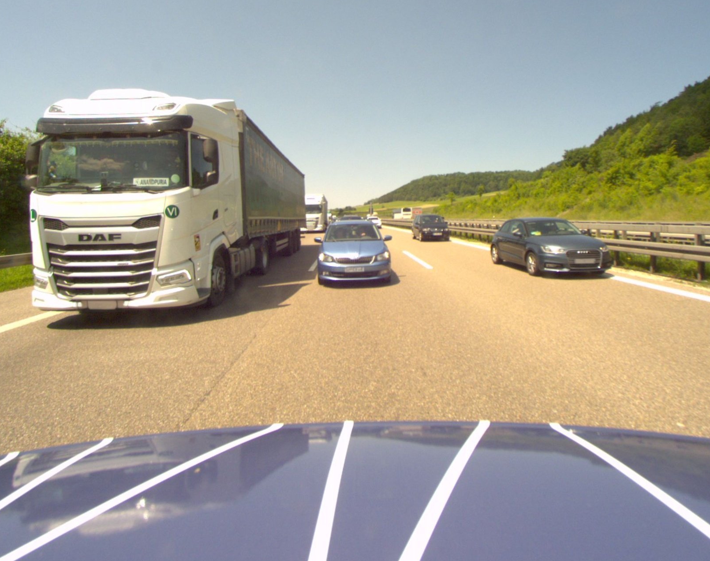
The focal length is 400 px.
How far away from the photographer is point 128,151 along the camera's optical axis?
219 inches

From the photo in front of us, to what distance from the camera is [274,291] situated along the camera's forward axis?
929 cm

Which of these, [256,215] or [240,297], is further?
[256,215]

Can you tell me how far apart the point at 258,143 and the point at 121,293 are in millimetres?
5974

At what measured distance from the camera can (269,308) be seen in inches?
301

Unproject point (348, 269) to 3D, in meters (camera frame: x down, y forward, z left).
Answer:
(-0.26, 8.53, 0.17)

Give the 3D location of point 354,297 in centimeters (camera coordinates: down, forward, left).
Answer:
(31, 834, 3)

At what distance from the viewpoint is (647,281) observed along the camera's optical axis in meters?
9.46

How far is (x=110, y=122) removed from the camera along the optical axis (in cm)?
543

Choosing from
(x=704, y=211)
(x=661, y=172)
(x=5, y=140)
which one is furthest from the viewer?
(x=661, y=172)

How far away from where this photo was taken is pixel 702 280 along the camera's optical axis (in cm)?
872

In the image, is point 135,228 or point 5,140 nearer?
point 135,228

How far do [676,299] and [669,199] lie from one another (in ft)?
144

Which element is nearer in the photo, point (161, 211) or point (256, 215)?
point (161, 211)

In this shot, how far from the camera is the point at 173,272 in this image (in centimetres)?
578

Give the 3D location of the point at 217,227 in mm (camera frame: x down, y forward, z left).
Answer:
(-964, 7074, 2487)

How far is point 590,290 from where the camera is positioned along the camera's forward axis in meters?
8.42

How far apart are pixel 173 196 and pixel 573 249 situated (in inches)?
336

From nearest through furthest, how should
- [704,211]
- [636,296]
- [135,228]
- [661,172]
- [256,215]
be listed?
[135,228], [636,296], [256,215], [704,211], [661,172]

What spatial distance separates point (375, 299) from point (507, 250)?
15.2 ft

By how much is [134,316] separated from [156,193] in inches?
68.3

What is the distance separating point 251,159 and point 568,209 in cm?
6096

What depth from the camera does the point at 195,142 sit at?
6.11m
